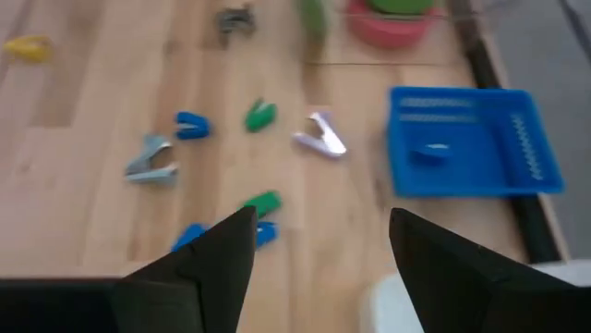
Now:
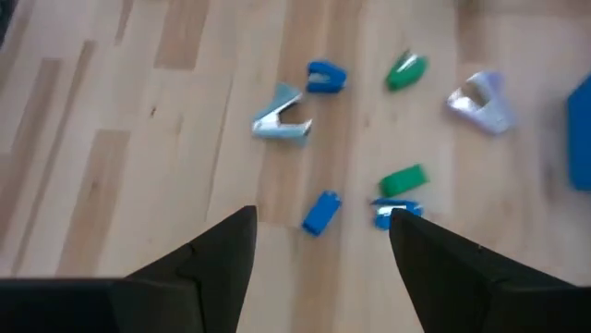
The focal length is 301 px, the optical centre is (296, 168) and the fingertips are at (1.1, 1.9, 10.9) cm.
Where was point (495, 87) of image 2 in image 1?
[329, 121]
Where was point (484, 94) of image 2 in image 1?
[321, 127]
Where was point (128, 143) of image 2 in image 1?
out of view
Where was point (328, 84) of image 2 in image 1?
[195, 130]
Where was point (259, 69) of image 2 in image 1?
[134, 123]
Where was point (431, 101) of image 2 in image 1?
[285, 137]
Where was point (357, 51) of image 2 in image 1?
[223, 101]
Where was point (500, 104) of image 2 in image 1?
[335, 133]
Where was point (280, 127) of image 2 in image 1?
[150, 170]
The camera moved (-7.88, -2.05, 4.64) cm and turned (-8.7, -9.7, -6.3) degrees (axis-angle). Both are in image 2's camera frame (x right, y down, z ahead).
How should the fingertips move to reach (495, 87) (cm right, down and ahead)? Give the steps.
Same point in image 1: (329, 121)
Lens distortion: small
Without the rotation = (329, 121) rotated by (8.7, 9.7, 6.3) degrees = (392, 77)
Disparity in x = 392 - 495 = -103 px
Pixels from centre = 392 - 296 = 96 px
Depth = (focal length * move right - pixels from centre * move ahead) / disparity = (301 * (-7.88) - 96 * 4.64) / (-103) = (-2371.88 - 445.44) / (-103) = -2817.32 / (-103) = 27.4 cm
Right of the camera ~ 18.4 cm
Down from the camera ~ -7.5 cm
From the fingertips = (right, down, depth) - fingertips = (18.4, -7.5, 27.4) - (1.1, 1.9, 10.9) = (17.3, -9.4, 16.5) cm
If I closed now, would that point be between the fingertips? no
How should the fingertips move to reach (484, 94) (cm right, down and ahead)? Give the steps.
Same point in image 1: (321, 127)
Lens distortion: small
Without the rotation = (321, 127) rotated by (8.7, 9.7, 6.3) degrees = (383, 83)
Disparity in x = 383 - 484 = -101 px
Pixels from centre = 383 - 296 = 87 px
Depth = (focal length * move right - pixels from centre * move ahead) / disparity = (301 * (-7.88) - 87 * 4.64) / (-101) = (-2371.88 - 403.68) / (-101) = -2775.56 / (-101) = 27.5 cm
Right of the camera ~ 17.4 cm
Down from the camera ~ -6.8 cm
From the fingertips = (right, down, depth) - fingertips = (17.4, -6.8, 27.5) - (1.1, 1.9, 10.9) = (16.3, -8.7, 16.6) cm
If I closed now, would that point be between the fingertips? no
